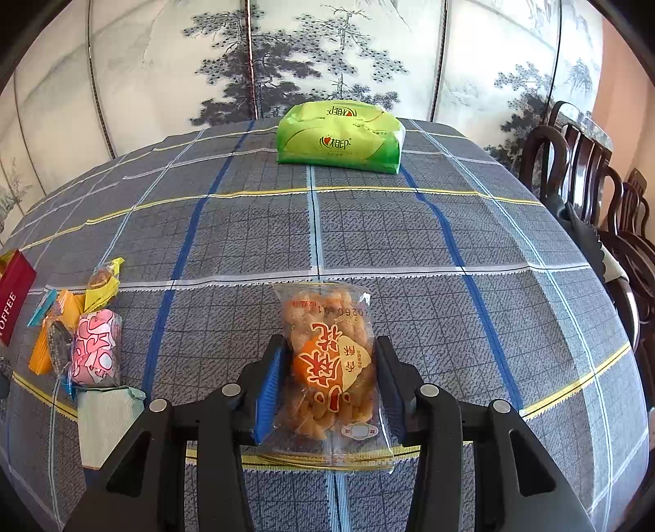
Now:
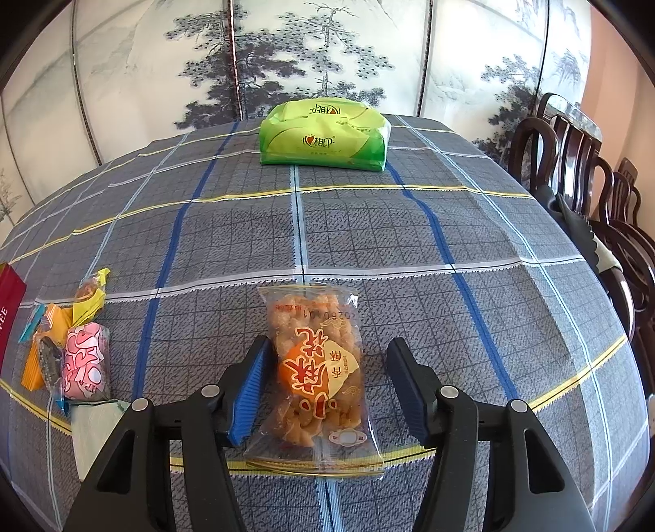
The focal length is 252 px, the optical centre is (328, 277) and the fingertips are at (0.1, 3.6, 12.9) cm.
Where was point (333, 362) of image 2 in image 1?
[347, 356]
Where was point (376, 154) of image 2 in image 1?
[391, 157]
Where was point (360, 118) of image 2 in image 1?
[375, 121]
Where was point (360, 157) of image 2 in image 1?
[375, 160]
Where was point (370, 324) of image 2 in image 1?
[382, 320]
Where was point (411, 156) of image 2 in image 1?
[424, 161]
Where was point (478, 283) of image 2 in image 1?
[487, 286]
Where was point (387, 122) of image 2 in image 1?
[402, 126]
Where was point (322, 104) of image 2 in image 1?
[339, 107]
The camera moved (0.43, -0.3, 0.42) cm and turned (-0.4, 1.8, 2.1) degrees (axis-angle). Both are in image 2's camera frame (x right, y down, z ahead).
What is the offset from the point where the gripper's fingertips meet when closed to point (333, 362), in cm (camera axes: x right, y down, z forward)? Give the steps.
Same point in image 1: (347, 356)
Lens distortion: small
Without the rotation = (347, 356) rotated by (0.4, -1.8, -2.1) degrees = (342, 353)
Shift in x = 342 - 333 = 9 px, too small to triangulate
Estimated depth: about 10.2 cm
Right of the camera: about 0.2 cm
Down from the camera: about 3.6 cm
From the fingertips = (right, down, depth) - fingertips = (0.2, 3.6, 10.2) - (0.1, 3.6, 12.9) = (0.1, 0.0, -2.7) cm
Between the fingers? maybe
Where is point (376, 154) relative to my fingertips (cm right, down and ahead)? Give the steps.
Same point in image 1: (391, 157)
Lens distortion: too large to triangulate
Estimated depth: about 22.6 cm
Right of the camera: about 4.8 cm
Down from the camera: about -12.2 cm
From the fingertips = (right, down, depth) - fingertips = (4.8, -12.2, 22.6) - (0.1, 3.6, 12.9) = (4.7, -15.8, 9.7) cm
Between the fingers? no
